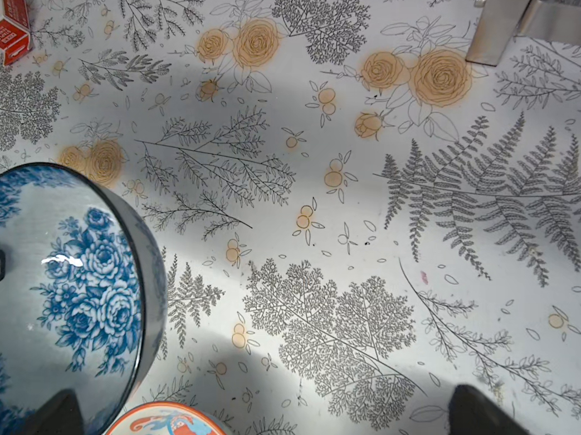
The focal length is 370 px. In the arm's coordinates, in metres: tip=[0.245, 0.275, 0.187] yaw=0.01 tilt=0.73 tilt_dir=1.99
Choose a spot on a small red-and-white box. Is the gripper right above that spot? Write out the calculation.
Small red-and-white box: at (4, 14)
Where the gripper would land: (350, 325)
Error right in the picture ≈ -0.330 m
Error up in the picture ≈ 0.272 m
Picture right, in the arm's axes = (cos(yaw), sin(yaw)) = (cos(0.01), sin(0.01)) = (1.000, 0.010)
Picture up, in the arm's axes = (-sin(yaw), cos(yaw)) = (-0.010, 1.000)
Move = error right · picture right + error up · picture up = -0.330 · (1.000, 0.010) + 0.272 · (-0.010, 1.000) = (-0.333, 0.269) m
New position = tip + move = (0.245, 0.275) + (-0.333, 0.269) = (-0.088, 0.544) m
Length of the move = √((-0.333)² + 0.269²) = 0.428 m
Lined up (within 0.02 m)? 0.428 ≥ 0.02, so no
